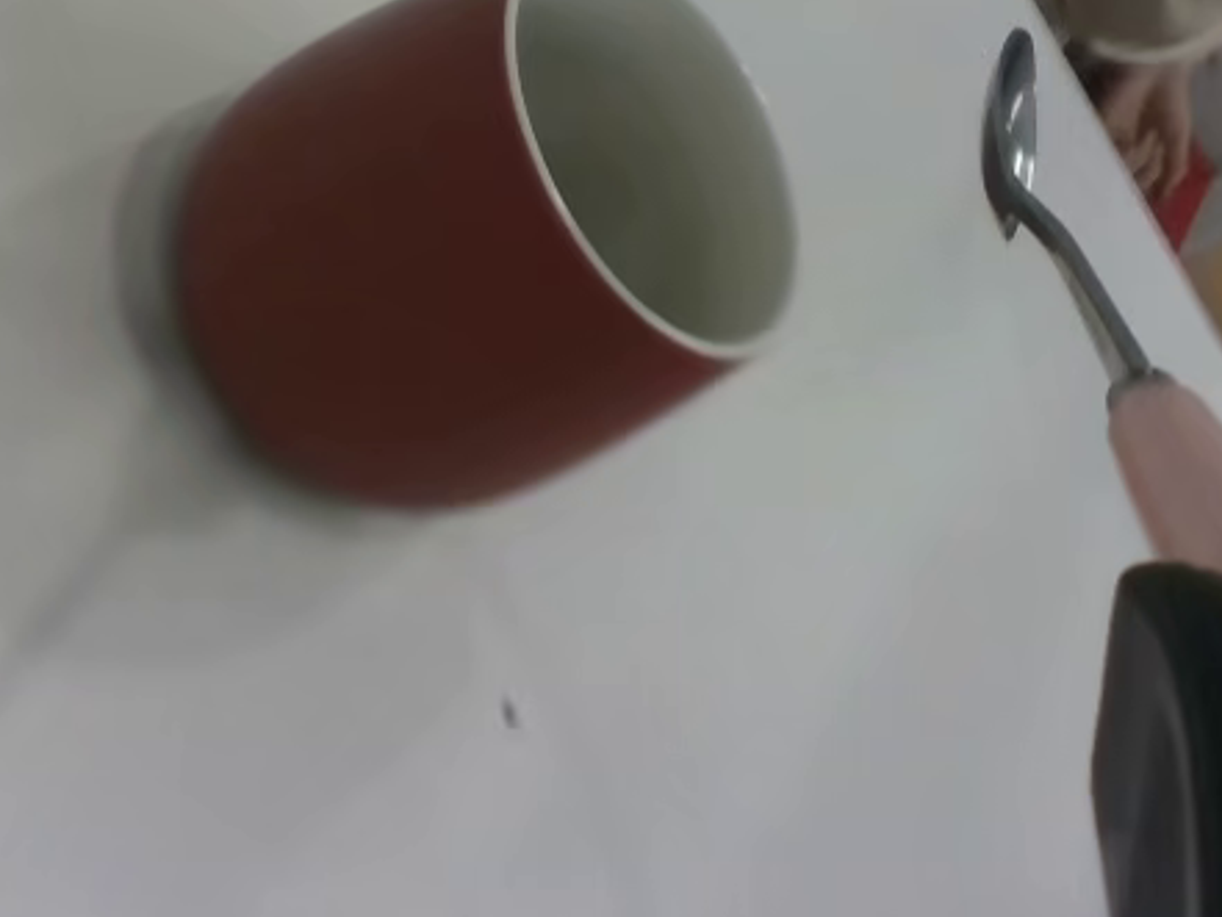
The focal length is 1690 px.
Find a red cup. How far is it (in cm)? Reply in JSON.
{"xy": [433, 272], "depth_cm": 27.0}
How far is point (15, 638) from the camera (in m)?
0.260
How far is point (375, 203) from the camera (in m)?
0.272
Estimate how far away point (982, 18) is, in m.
0.719
